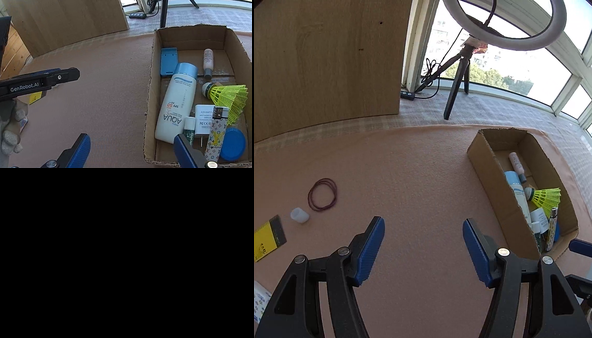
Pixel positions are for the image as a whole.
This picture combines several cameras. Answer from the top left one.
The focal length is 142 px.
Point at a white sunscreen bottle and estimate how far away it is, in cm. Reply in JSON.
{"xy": [176, 104], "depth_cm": 20.8}
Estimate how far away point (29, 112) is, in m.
0.382
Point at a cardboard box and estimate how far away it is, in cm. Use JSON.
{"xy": [150, 86], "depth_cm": 20.6}
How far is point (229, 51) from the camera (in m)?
0.241
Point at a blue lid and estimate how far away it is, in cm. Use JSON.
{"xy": [233, 143], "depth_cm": 15.8}
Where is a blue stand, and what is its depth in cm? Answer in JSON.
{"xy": [168, 61], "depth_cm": 28.5}
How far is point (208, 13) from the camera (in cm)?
36.5
